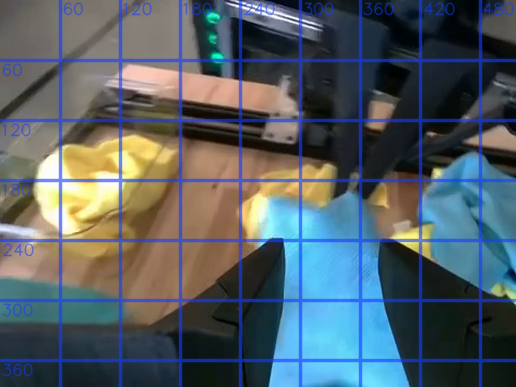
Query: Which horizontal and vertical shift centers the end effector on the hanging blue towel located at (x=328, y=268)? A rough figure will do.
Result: left: 0 centimeters, down: 1 centimeter
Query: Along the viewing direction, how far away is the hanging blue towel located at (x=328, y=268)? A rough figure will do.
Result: 12 centimeters
